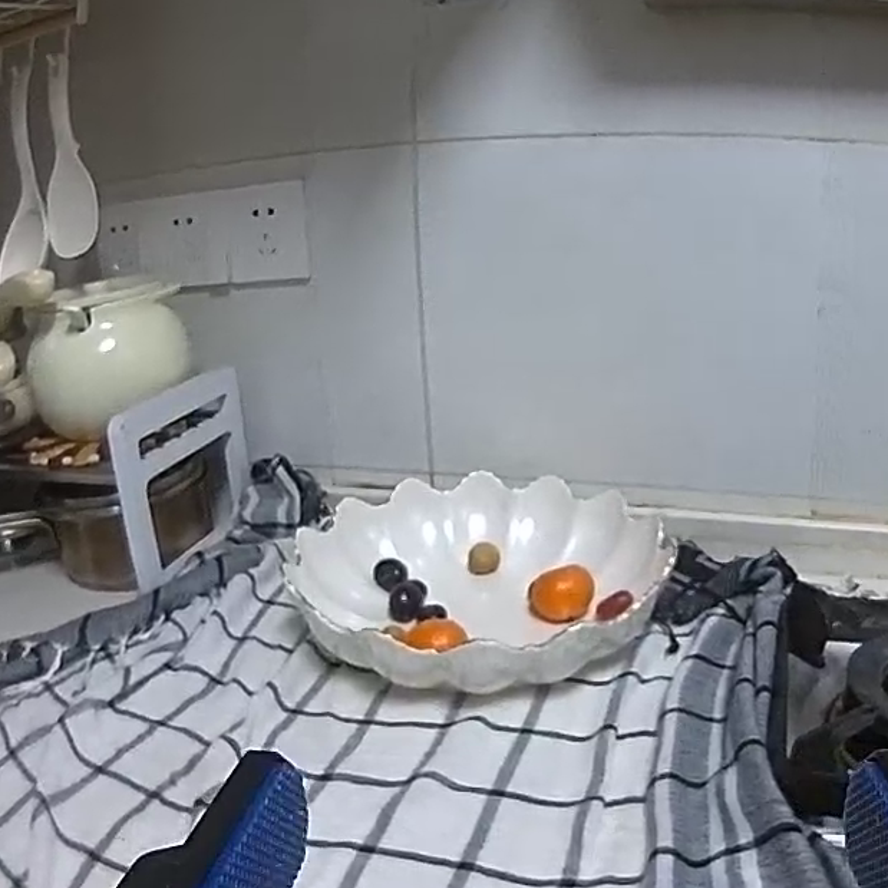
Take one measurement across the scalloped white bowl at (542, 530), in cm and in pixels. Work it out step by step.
True size: about 27.3 cm
Edge pixels: (286, 570), (655, 593)
Size in the image = sqrt((655 - 286)^2 + (593 - 570)^2) = 370 px
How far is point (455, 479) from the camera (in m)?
0.81
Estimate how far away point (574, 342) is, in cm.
73.2
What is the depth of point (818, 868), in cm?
38.9
